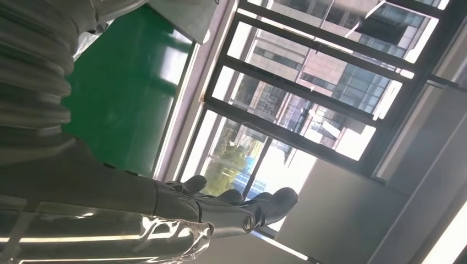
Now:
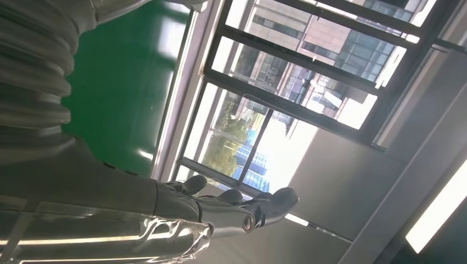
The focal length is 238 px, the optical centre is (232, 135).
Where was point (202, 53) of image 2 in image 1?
[204, 81]
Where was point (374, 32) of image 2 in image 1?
[369, 66]
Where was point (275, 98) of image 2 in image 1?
[274, 126]
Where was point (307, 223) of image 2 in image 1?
[306, 258]
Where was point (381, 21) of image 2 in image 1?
[376, 56]
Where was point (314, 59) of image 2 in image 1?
[312, 89]
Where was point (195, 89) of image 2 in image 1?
[195, 115]
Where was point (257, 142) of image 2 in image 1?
[256, 170]
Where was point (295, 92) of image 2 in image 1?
[294, 120]
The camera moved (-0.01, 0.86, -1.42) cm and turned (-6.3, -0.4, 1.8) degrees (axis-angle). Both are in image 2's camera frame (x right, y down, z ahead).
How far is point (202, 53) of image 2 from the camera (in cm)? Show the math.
Same point in image 1: (204, 81)
Lens distortion: small
With the camera's turn undone = (204, 81) rotated by (6.3, 0.4, -1.8) degrees = (203, 54)
Parallax in x = 203 - 202 = 1 px, too small to triangulate
Depth by eye ≈ 246.9 cm
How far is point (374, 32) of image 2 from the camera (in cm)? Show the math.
Same point in image 1: (369, 66)
Lens distortion: small
With the camera's turn undone = (369, 66) rotated by (6.3, 0.4, -1.8) degrees = (374, 32)
Parallax in x = 374 - 374 = 0 px, too small to triangulate
Depth by eye ≈ 223.5 cm
